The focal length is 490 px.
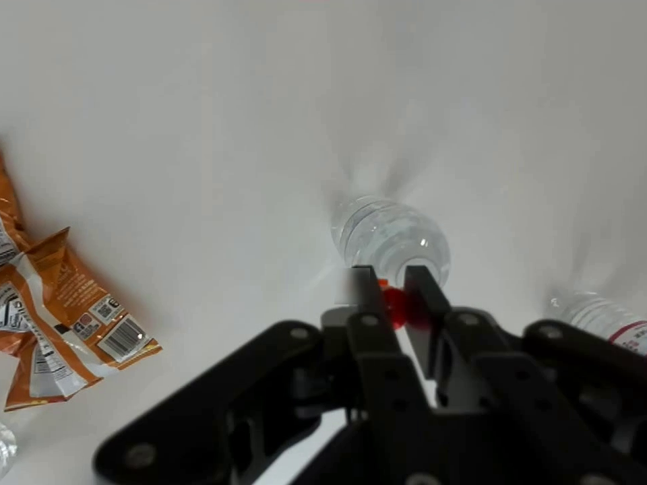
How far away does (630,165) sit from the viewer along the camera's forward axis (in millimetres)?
454

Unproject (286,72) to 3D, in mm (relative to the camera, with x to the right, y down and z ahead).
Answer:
(-32, -146, 425)

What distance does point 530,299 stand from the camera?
0.473 meters

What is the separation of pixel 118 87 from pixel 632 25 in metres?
0.440

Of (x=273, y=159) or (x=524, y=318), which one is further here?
(x=524, y=318)

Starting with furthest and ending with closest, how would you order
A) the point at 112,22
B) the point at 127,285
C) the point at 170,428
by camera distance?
the point at 127,285 → the point at 112,22 → the point at 170,428

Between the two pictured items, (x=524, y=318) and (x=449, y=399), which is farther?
(x=524, y=318)

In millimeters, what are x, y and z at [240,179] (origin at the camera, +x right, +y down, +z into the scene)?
(-74, -56, 439)

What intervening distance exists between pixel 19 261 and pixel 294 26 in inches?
11.98

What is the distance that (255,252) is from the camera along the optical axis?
451 mm

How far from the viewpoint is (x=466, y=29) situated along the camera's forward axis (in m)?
0.426

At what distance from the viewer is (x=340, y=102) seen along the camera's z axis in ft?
1.415

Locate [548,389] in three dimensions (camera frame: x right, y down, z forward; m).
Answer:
(0.042, 0.028, 0.095)

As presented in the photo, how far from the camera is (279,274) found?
45.6 cm

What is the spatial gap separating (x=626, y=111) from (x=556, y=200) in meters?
0.094

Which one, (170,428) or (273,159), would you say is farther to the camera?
(273,159)

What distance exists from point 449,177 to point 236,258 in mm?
206

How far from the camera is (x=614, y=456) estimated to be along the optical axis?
7.6 cm

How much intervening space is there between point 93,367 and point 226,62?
0.280 m

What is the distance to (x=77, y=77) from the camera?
41.6 cm

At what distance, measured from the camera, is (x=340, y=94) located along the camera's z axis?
430 millimetres

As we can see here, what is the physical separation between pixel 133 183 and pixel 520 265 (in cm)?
36.1

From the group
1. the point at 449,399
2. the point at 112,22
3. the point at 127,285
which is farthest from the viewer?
the point at 127,285
